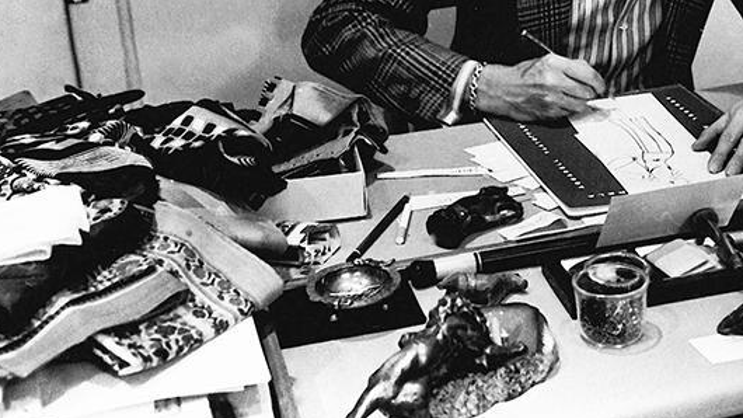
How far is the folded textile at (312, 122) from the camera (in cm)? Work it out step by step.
Edge pixels: (253, 126), (387, 127)
Physical span ≈ 18.4 cm
Span in pixels = √((387 − 253)² + (127 − 126)²) = 134 px
Focal length ≈ 1300 px
Distance = focal length × physical span / span in pixels = 1300 × 18.4 / 134 = 178.5 cm
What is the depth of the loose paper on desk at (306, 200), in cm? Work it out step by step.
Edge pixels: (257, 211), (367, 197)
Physical span ≈ 14.8 cm
Span in pixels = √((367 − 257)² + (211 − 197)²) = 111 px
Distance = focal length × physical span / span in pixels = 1300 × 14.8 / 111 = 173.3 cm
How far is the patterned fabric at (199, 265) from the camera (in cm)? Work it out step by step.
Edge pixels: (199, 216), (120, 377)
Physical span ≈ 18.5 cm
Span in pixels = √((199 − 120)² + (377 − 216)²) = 179 px
Distance = focal length × physical span / span in pixels = 1300 × 18.5 / 179 = 134.4 cm
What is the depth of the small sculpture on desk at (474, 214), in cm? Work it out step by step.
Edge pixels: (429, 235), (516, 199)
Physical span ≈ 12.0 cm
Span in pixels = √((516 − 429)² + (235 − 199)²) = 94 px
Distance = focal length × physical span / span in pixels = 1300 × 12.0 / 94 = 166.0 cm
